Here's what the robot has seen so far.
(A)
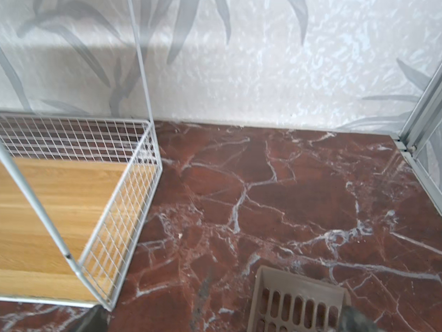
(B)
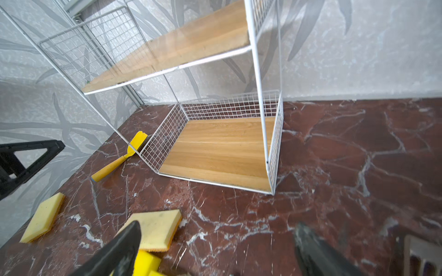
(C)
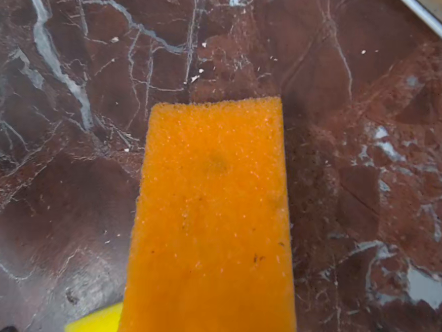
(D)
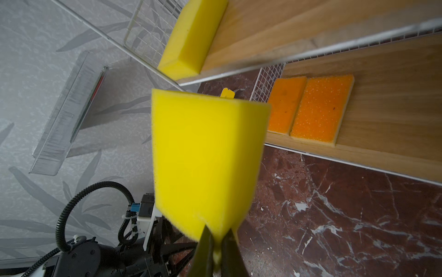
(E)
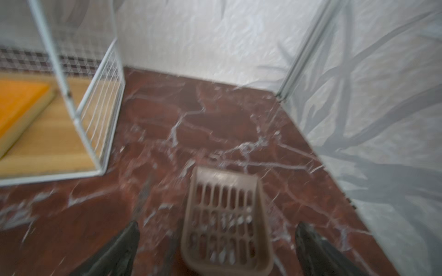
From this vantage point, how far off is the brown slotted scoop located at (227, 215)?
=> 0.183 m.
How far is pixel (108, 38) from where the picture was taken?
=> 0.362 m.
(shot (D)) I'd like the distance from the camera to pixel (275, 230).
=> 0.299 m.
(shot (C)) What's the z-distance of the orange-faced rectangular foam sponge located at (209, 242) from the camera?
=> 0.146 m.
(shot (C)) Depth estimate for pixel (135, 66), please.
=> 0.206 m.
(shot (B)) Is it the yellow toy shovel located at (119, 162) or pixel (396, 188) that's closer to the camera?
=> Pixel (396, 188).
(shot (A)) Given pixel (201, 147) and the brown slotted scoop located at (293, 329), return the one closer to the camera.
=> The brown slotted scoop located at (293, 329).
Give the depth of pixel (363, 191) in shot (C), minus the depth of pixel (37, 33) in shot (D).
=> -0.264 m.
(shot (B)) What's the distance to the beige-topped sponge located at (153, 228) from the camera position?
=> 0.292 m.
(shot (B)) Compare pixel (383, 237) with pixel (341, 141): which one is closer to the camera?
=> Pixel (383, 237).
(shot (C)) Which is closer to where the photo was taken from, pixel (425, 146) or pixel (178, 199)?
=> Pixel (178, 199).
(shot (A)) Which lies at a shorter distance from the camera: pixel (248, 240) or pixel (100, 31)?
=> Pixel (248, 240).
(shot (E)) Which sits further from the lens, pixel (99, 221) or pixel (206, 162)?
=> Pixel (206, 162).
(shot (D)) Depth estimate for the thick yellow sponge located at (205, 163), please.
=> 0.079 m.
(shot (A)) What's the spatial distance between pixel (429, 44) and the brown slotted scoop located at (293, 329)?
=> 0.456 m.
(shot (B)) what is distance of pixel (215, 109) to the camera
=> 0.534 m.
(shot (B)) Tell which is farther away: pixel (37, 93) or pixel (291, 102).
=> Pixel (37, 93).
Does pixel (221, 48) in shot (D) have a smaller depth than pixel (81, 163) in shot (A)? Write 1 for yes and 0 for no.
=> 1
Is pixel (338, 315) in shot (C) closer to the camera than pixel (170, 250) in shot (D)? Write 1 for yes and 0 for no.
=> 1
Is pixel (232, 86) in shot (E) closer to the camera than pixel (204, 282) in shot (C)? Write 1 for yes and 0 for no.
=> 0
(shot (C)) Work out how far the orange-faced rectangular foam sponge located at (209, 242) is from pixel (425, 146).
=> 0.120 m.
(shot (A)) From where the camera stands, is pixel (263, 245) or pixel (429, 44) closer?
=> Pixel (263, 245).
